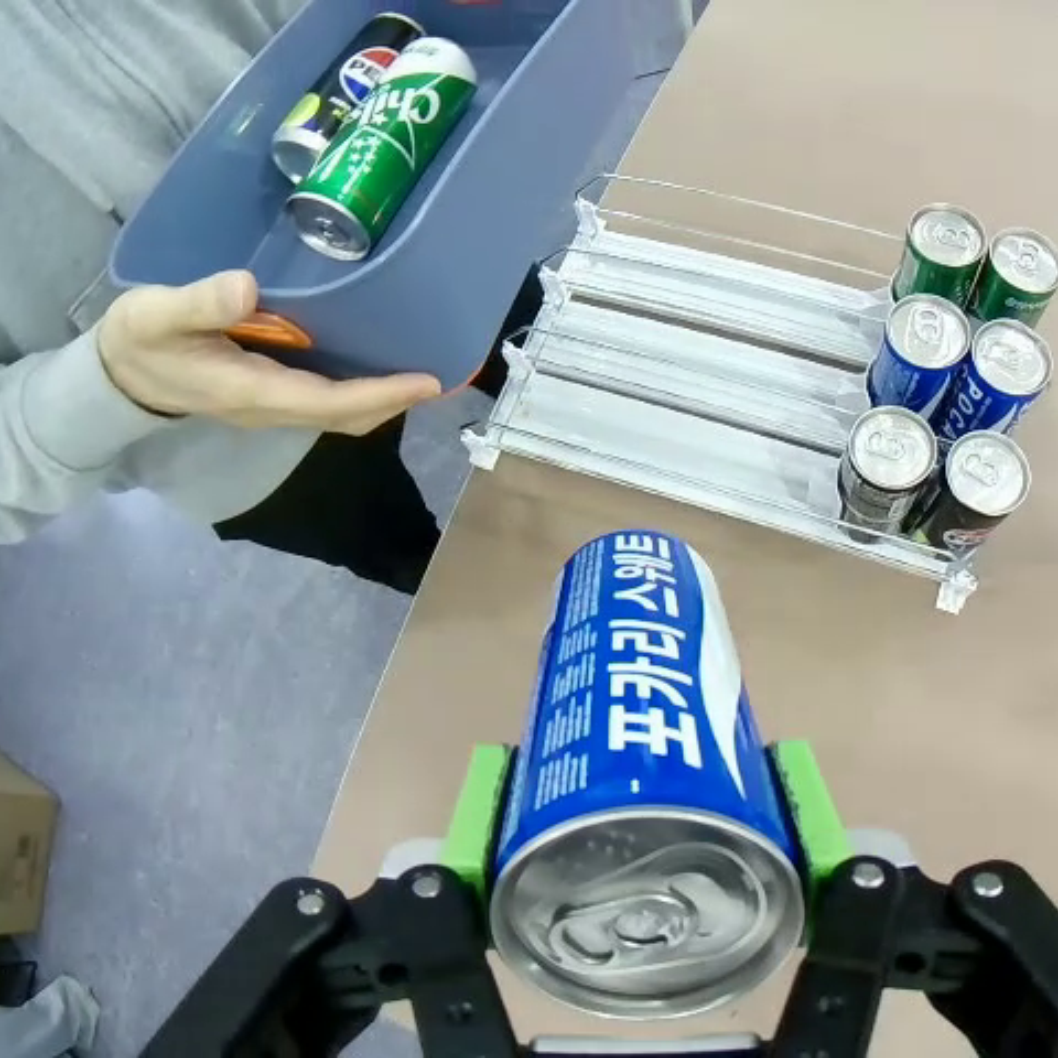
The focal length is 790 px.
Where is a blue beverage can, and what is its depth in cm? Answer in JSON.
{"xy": [646, 891], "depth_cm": 10.9}
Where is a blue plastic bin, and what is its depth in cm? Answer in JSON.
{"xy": [419, 307], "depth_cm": 31.6}
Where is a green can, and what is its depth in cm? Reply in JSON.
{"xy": [347, 199], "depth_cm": 34.8}
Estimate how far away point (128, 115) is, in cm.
34.3
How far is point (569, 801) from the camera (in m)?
0.11
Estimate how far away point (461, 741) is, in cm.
54.2
